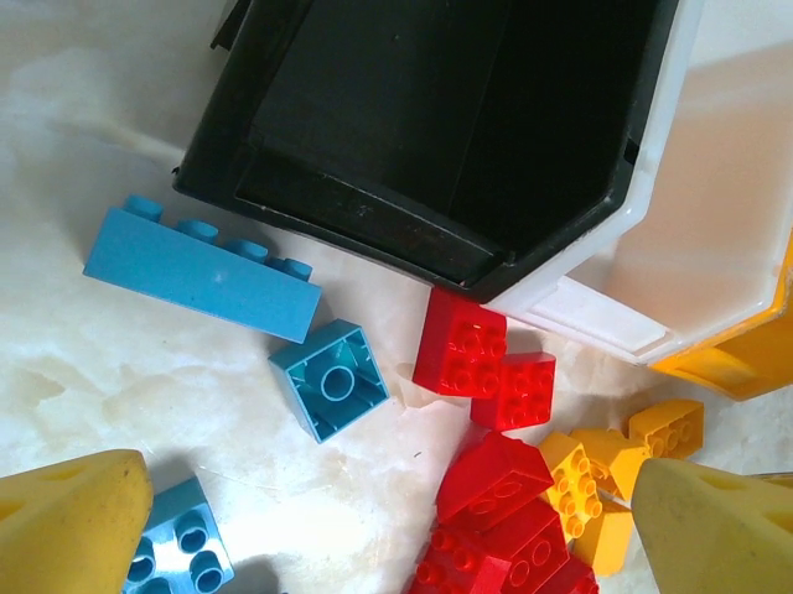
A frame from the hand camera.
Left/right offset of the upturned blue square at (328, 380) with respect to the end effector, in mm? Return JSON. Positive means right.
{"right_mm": -23}
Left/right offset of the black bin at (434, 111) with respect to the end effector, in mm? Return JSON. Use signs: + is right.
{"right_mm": 17}
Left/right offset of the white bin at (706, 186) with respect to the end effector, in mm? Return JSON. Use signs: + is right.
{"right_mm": 165}
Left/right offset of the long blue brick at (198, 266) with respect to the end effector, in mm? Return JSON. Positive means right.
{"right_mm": -54}
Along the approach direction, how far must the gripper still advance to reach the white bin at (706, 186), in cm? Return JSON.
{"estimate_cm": 18.6}
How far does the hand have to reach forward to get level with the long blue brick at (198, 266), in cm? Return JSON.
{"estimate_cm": 5.6}
